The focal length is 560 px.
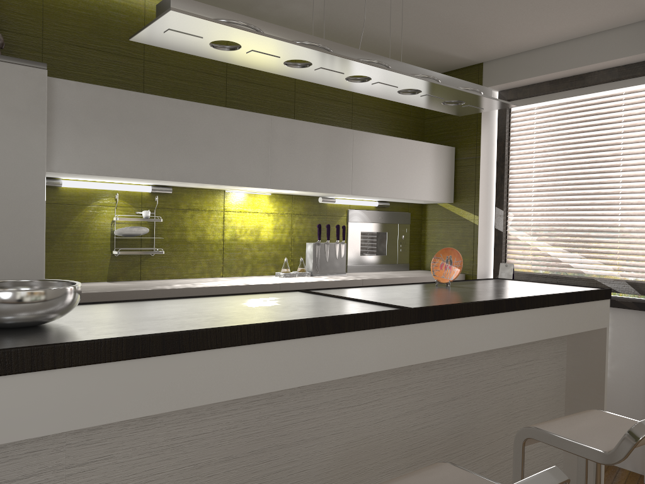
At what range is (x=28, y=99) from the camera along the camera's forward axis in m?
2.37

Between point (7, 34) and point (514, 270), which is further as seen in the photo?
point (514, 270)

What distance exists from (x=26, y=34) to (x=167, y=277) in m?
1.45

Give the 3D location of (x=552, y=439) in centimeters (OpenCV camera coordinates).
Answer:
(76, 65, 184)

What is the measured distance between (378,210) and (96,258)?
213 centimetres

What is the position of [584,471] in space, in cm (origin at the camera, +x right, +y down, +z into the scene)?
(101, 88, 215)

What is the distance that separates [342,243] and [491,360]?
157 cm

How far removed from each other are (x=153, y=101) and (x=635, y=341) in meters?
3.06

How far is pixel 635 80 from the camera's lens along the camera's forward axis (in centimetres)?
349

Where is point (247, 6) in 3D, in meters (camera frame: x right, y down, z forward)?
(-0.43, -1.35, 3.20)

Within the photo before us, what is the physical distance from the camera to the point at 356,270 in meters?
4.17

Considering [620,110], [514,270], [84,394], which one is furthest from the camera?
[514,270]

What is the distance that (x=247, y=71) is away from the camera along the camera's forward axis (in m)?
3.56

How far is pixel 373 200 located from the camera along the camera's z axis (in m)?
4.21

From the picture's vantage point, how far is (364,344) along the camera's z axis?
1.78 meters

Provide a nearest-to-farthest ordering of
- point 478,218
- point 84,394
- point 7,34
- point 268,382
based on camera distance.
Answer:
1. point 84,394
2. point 268,382
3. point 7,34
4. point 478,218

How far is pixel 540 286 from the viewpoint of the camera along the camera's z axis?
114 inches

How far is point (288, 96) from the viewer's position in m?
3.76

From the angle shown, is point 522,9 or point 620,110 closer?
point 522,9

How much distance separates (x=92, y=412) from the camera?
126cm

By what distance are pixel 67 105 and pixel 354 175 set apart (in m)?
1.80

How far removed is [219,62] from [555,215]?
8.17 ft

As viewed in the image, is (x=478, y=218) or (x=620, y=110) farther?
(x=478, y=218)
